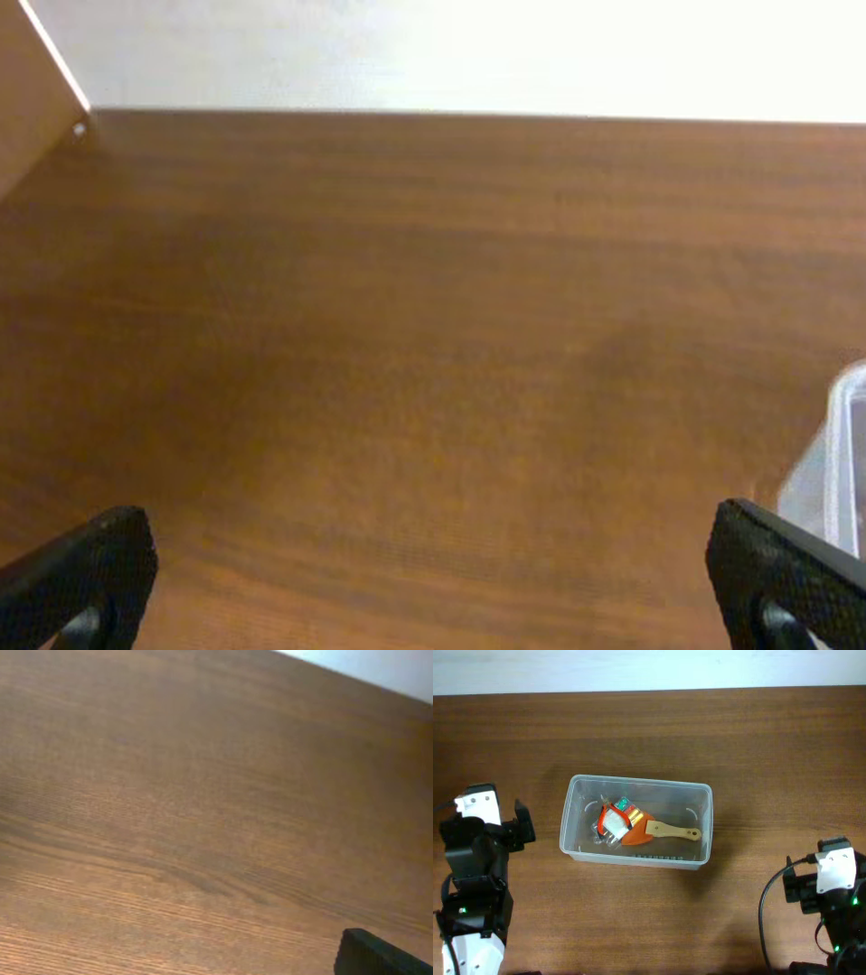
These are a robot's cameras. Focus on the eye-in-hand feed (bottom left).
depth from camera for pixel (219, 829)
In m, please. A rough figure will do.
0.39 m.

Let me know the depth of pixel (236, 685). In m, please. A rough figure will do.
0.54 m.

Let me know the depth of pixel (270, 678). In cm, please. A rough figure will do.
58 cm.

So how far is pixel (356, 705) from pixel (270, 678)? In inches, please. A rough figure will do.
6 in.

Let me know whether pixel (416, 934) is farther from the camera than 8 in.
Yes.

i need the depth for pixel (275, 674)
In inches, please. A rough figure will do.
23 in.

